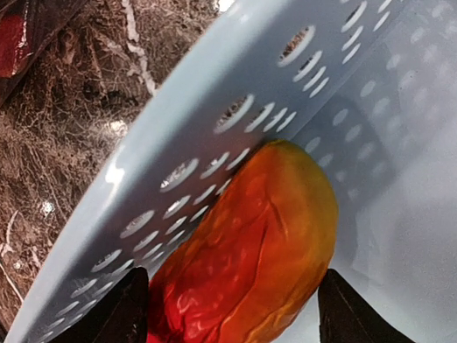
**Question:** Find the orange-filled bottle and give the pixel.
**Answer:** Not in frame.

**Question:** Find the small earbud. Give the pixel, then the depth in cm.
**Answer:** Small earbud not visible.

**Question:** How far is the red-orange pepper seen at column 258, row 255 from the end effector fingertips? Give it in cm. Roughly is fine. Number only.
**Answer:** 3

